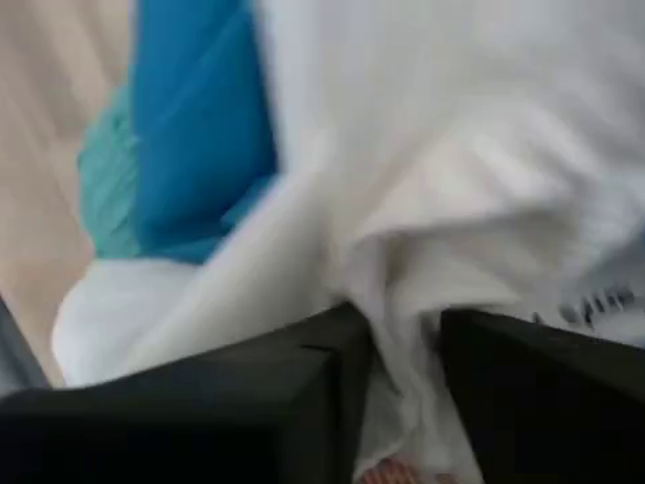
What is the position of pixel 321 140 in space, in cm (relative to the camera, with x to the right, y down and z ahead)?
(0.0, -2.6, 11.2)

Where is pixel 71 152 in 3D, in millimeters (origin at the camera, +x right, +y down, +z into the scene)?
(-113, -40, 209)

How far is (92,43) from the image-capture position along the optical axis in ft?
0.65

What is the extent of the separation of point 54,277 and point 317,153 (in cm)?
17.5

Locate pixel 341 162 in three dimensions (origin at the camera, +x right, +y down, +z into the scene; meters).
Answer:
(0.005, -0.021, 0.113)

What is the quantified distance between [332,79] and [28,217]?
0.18 metres

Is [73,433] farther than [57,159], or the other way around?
[57,159]

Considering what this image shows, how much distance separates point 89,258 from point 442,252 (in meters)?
0.18

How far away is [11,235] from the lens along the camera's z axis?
0.22 m

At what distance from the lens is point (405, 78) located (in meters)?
0.11

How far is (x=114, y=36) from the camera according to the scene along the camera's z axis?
7.71 inches

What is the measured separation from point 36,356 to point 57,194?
87 mm

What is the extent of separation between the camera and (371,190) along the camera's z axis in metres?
0.11

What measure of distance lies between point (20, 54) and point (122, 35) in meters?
0.05

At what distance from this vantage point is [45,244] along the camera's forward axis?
0.724 ft

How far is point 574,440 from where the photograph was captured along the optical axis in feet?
0.17

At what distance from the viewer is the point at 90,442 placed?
0.04 metres

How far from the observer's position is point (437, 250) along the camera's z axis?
0.10 meters
